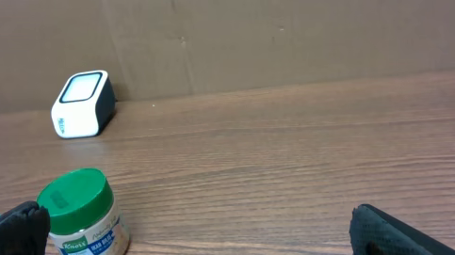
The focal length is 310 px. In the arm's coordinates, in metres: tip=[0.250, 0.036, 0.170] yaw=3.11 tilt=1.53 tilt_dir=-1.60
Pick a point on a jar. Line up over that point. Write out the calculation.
Jar: pixel (89, 236)
Where the gripper would land: below the picture
Gap right in the picture ≈ -0.131 m
Gap up in the picture ≈ 0.122 m
Picture right, in the arm's axes = (cos(yaw), sin(yaw)) = (cos(3.11), sin(3.11)) = (-1.000, 0.032)
Picture up, in the arm's axes = (-sin(yaw), cos(yaw)) = (-0.032, -1.000)
Move = gap right × picture right + gap up × picture up = -0.131 × (-1.000, 0.032) + 0.122 × (-0.032, -1.000) = (0.127, -0.126) m
Target = tip + move = (0.250, 0.036) + (0.127, -0.126) = (0.377, -0.090) m
Length of the move = √(0.127² + (-0.126)²) = 0.179 m
Lined up before moving (within 0.02 m)? 0.179 ≥ 0.02, so no
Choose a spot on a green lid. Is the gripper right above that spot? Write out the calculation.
Green lid: pixel (77, 197)
Where the gripper would land: below the picture
Gap right in the picture ≈ -0.139 m
Gap up in the picture ≈ 0.142 m
Picture right, in the arm's axes = (cos(yaw), sin(yaw)) = (cos(3.11), sin(3.11)) = (-1.000, 0.032)
Picture up, in the arm's axes = (-sin(yaw), cos(yaw)) = (-0.032, -1.000)
Move = gap right × picture right + gap up × picture up = -0.139 × (-1.000, 0.032) + 0.142 × (-0.032, -1.000) = (0.134, -0.146) m
Target = tip + move = (0.250, 0.036) + (0.134, -0.146) = (0.384, -0.110) m
Length of the move = √(0.134² + (-0.146)²) = 0.198 m
Lined up (within 0.02 m)? 0.198 ≥ 0.02, so no
